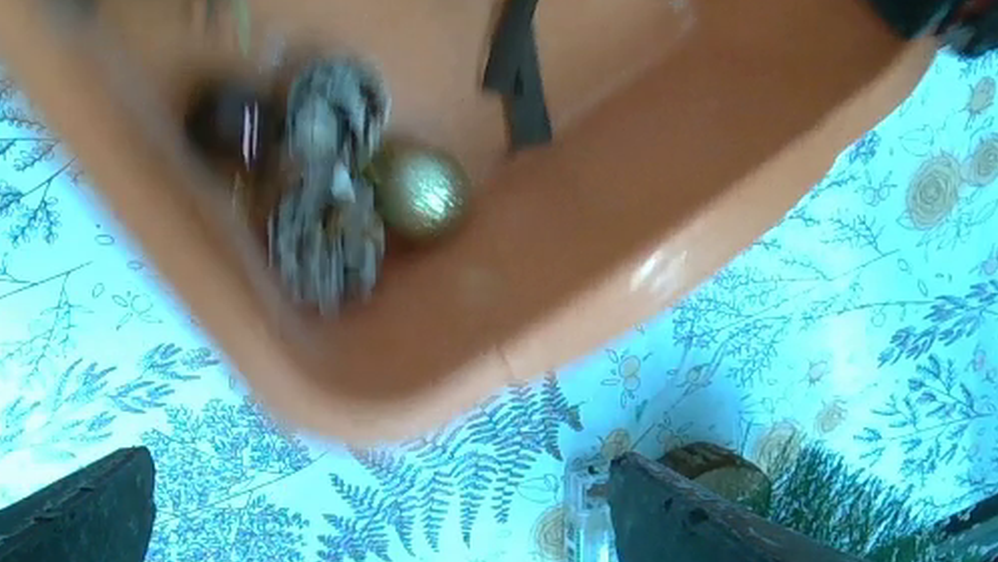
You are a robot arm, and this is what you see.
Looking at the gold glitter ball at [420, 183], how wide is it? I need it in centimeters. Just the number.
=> 4.0
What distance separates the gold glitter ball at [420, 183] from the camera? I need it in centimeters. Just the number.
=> 30.1
